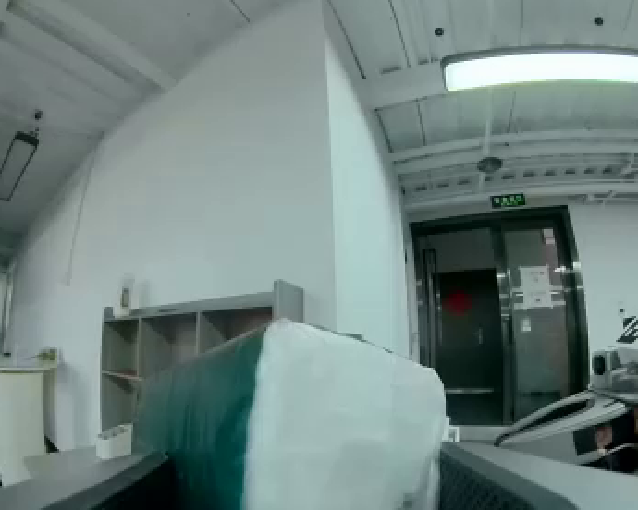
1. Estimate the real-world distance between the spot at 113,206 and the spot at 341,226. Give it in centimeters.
143.5cm
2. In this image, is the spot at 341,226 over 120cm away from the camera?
no
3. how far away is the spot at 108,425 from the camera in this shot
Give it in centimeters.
Estimated at 81.2cm.
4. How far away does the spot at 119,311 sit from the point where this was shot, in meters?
That's 0.931m.
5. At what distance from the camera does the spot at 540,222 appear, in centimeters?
Estimated at 266.8cm.
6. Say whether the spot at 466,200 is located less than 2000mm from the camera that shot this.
no
